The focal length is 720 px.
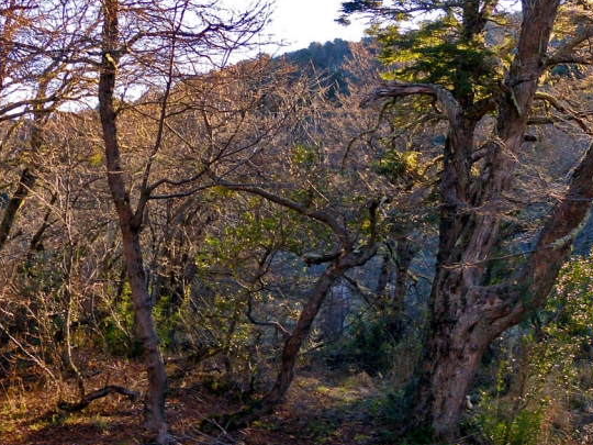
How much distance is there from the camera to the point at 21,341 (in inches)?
400

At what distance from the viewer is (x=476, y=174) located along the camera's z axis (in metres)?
10.2

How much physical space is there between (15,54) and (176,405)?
4.57 metres

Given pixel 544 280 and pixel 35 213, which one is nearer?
pixel 544 280

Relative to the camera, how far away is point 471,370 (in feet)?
27.8

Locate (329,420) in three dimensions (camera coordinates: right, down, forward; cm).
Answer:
(45, 261, 951)

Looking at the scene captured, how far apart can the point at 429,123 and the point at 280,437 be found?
518cm

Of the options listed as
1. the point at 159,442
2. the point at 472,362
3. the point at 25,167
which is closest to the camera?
the point at 159,442

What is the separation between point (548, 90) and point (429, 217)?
2990 mm

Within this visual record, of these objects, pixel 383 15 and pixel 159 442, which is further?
pixel 383 15

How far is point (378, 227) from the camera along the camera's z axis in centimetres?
835

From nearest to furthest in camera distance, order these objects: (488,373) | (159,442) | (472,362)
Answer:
(159,442), (472,362), (488,373)

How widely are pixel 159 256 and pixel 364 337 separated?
484 centimetres

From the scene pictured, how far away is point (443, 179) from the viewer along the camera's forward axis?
9.83 meters

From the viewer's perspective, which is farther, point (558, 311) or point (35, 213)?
point (35, 213)

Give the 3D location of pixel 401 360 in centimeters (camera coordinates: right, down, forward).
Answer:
(183, 241, 1245)

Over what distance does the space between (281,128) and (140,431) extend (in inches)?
146

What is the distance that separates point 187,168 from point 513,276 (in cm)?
409

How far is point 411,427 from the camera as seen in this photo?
340 inches

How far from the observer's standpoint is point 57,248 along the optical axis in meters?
10.1

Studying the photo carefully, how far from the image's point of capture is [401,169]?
9.79 metres

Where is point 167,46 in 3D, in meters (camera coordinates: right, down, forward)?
(-1.16, -1.59, 6.54)

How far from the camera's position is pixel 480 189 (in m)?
8.99
